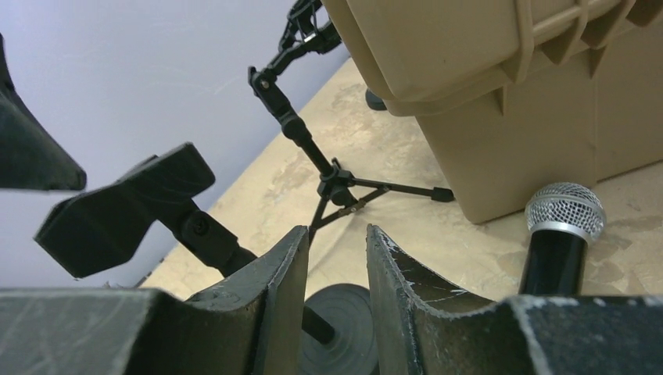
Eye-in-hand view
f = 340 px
(1) Scanning the picture left to right like English text, which would you reach first, the small tripod near 318,41 or the microphone near 564,214?
Solution: The small tripod.
(2) To widen the gap between the small tripod near 318,41 and the microphone near 564,214 by moving only the microphone near 564,214, should it be shoved left or right in the image?
Solution: Right.
